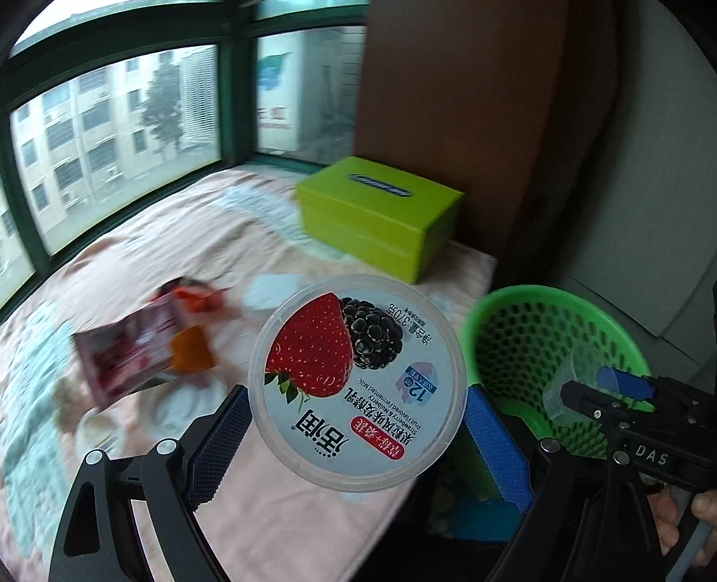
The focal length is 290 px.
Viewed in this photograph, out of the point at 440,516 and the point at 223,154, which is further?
the point at 223,154

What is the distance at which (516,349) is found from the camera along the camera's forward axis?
39.3 centimetres

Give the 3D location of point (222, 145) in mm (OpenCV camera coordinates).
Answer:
(-394, -434, 700)

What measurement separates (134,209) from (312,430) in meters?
0.723

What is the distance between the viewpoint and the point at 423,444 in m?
0.096

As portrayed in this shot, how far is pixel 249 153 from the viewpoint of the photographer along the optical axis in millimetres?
760

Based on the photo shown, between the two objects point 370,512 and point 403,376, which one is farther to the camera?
point 370,512

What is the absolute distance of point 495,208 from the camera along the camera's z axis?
0.400m

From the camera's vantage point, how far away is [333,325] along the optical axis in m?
0.111

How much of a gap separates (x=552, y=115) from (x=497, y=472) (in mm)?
441

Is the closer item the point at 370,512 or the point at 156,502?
the point at 156,502

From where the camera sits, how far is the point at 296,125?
88.1 cm

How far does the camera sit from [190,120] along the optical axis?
57.5cm

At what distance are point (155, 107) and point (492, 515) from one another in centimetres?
107.4

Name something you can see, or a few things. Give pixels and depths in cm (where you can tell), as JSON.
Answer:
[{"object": "window", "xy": [114, 132]}, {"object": "yogurt tub", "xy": [357, 382], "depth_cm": 10.4}, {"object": "pink blanket", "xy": [287, 529], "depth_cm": 15.7}]

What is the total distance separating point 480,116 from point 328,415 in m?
0.421

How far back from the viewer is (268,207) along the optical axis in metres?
0.525

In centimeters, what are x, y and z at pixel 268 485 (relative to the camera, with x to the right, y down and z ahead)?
(-7.3, 15.4, 18.3)
